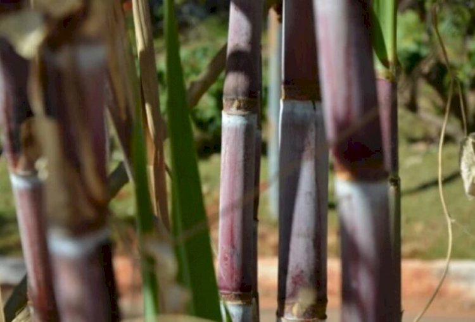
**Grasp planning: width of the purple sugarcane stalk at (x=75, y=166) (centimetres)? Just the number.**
3.4

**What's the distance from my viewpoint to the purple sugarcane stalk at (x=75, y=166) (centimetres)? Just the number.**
79.9

